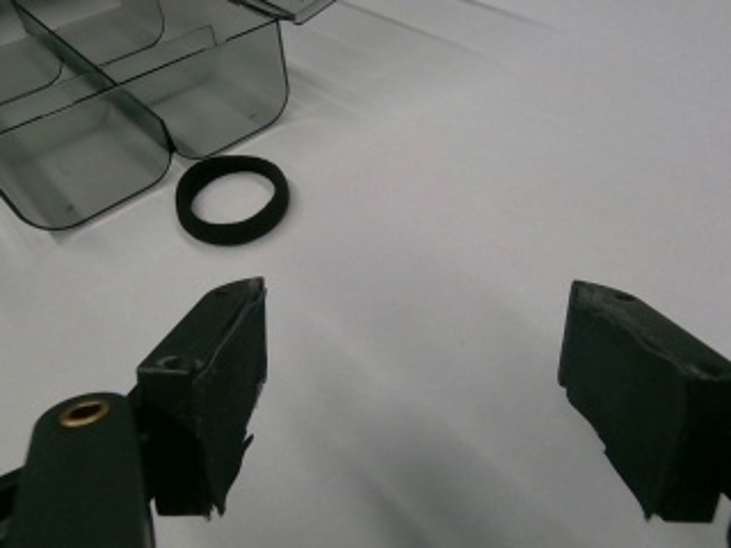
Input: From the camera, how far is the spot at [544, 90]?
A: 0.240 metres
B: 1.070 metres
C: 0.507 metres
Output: A
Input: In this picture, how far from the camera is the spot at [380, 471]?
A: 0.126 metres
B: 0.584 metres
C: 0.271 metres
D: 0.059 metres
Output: A
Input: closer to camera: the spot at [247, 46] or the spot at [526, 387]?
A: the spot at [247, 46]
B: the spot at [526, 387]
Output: B
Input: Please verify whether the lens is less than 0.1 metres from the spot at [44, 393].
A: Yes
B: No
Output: B
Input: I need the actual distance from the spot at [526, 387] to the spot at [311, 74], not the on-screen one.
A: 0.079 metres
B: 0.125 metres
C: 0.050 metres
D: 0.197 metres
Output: D
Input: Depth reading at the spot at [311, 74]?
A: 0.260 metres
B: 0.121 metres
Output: A
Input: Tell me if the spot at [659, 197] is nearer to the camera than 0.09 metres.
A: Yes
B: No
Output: B
